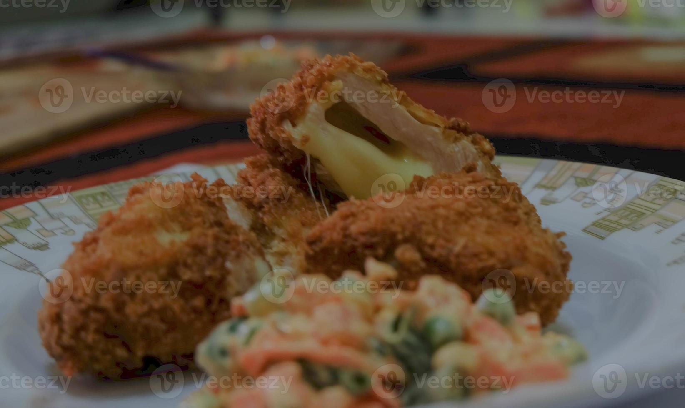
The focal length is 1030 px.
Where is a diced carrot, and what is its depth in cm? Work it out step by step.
Location: (488, 331)
Endpoints: (467, 329), (511, 336)
Apparent size = √((511 − 467)² + (336 − 329)²) = 45 px
True size ≈ 1.0 cm
Distance from the camera = focal length × true size / apparent size = 1030 × 1.0 / 45 = 22.9 cm
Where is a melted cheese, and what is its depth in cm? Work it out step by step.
Location: (354, 148)
Endpoints: (287, 122), (429, 175)
Apparent size = √((429 − 287)² + (175 − 122)²) = 152 px
True size ≈ 4.6 cm
Distance from the camera = focal length × true size / apparent size = 1030 × 4.6 / 152 = 31.2 cm
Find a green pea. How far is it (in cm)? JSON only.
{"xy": [441, 331], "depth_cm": 22.7}
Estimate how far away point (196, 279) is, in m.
0.270
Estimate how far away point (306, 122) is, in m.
0.307
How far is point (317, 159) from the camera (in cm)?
31.2
